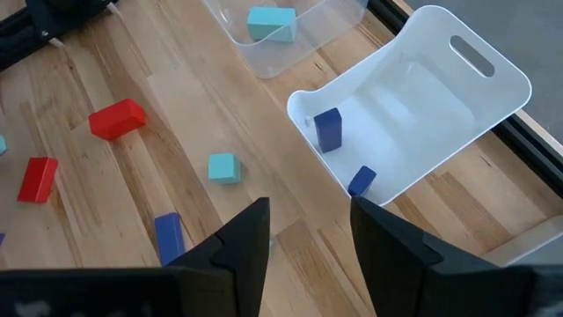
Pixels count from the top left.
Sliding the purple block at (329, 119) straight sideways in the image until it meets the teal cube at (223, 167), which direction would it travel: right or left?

Left

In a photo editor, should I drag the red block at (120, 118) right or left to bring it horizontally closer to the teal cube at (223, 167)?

Right

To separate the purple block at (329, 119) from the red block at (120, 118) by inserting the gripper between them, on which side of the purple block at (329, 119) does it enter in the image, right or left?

Left

